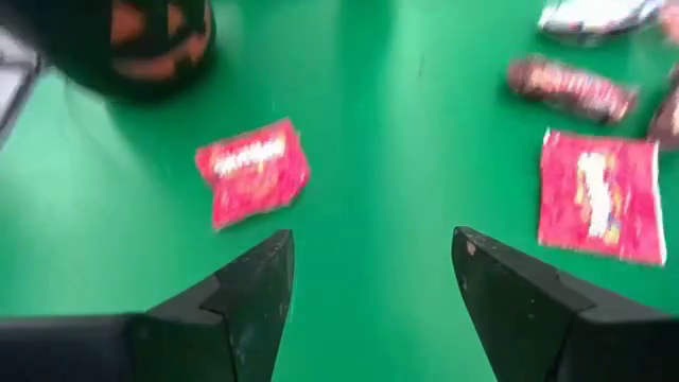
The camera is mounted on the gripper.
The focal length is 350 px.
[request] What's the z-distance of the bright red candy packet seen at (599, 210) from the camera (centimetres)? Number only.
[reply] 23.4
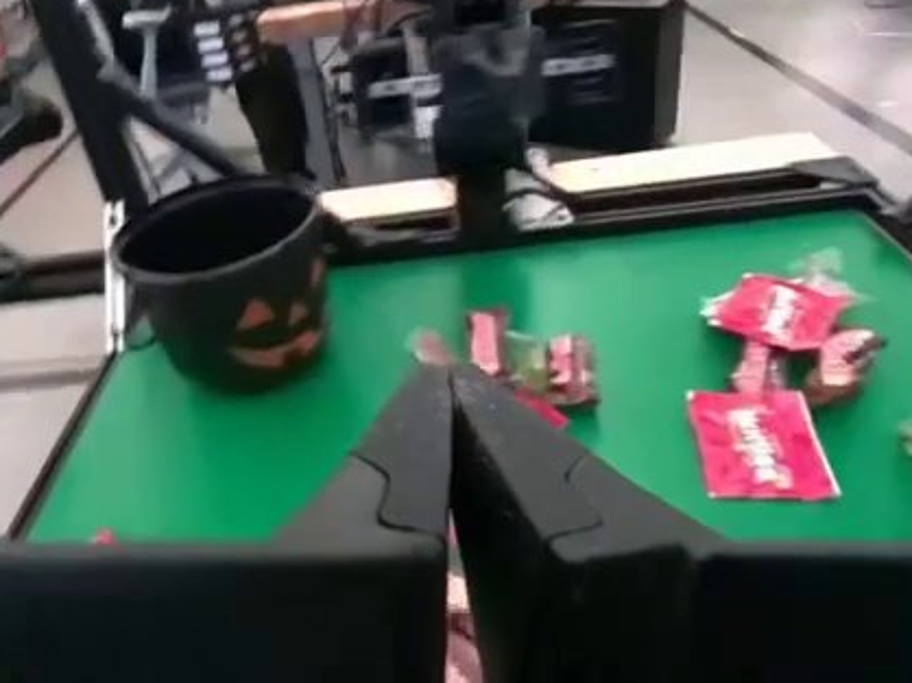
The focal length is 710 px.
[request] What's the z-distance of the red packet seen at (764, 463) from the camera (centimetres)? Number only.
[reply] 44.7
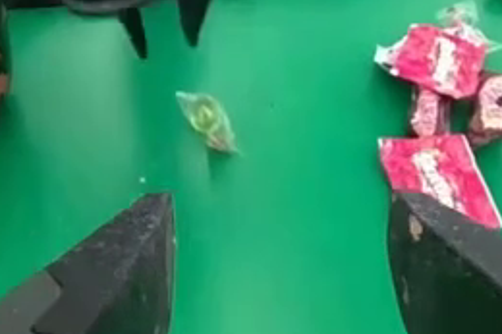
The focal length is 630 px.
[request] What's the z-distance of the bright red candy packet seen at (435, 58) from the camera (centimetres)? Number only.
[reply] 52.9
